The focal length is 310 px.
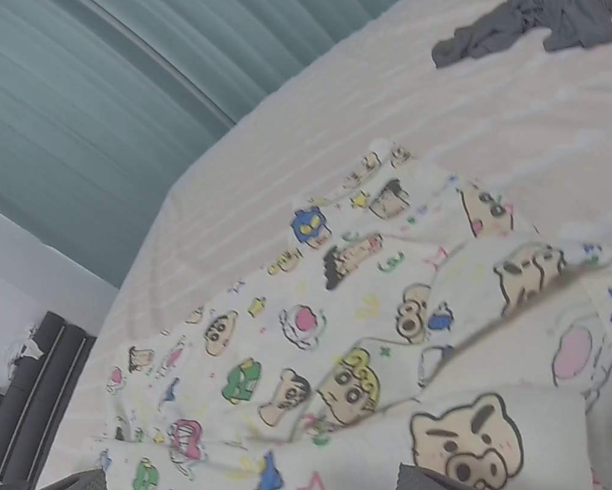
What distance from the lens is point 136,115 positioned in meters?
1.43

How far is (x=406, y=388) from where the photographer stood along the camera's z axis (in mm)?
174

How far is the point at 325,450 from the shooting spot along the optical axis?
0.466ft

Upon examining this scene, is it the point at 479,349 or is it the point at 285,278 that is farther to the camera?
the point at 285,278

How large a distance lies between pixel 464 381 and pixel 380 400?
0.05 m

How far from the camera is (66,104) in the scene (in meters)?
1.31

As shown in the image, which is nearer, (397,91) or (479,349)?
(479,349)

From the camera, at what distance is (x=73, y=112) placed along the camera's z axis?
1350mm

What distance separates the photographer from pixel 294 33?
4.116ft

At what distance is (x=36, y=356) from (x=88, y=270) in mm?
809

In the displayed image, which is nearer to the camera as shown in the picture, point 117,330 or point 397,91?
point 397,91

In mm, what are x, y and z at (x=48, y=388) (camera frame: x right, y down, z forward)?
(-1614, 846, 1403)

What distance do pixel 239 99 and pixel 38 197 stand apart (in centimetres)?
148.6

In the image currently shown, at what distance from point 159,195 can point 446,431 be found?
192.4 cm

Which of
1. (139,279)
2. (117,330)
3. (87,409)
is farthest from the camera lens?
(139,279)

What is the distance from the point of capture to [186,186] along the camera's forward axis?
1.12m

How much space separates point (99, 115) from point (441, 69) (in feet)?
5.34

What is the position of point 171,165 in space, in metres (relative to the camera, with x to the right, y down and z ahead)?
(-0.719, -0.460, 1.635)

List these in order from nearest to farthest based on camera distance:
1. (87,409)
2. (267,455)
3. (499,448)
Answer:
(499,448)
(267,455)
(87,409)

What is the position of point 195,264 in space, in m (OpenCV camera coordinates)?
(-0.197, 0.032, 0.541)

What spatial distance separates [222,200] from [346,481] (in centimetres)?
63.0

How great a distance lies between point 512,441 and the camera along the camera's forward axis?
10.9cm

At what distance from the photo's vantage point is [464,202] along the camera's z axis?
215 mm
